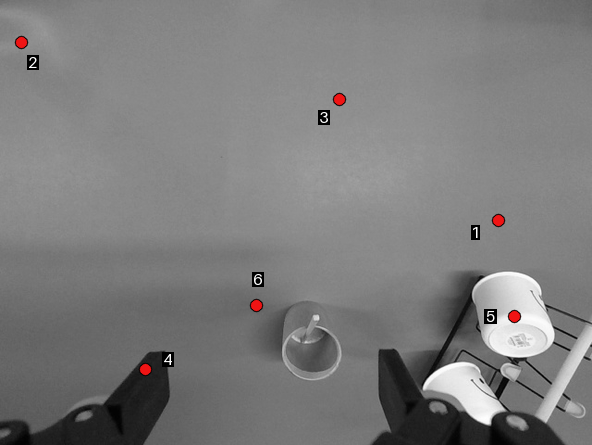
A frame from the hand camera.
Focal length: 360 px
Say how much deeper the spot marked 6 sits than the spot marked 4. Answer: 486 mm
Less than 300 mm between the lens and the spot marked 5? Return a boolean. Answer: False
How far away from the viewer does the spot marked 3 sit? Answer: 598 mm
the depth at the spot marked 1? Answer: 617 mm
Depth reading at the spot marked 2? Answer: 577 mm
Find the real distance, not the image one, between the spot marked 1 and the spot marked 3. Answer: 344 mm
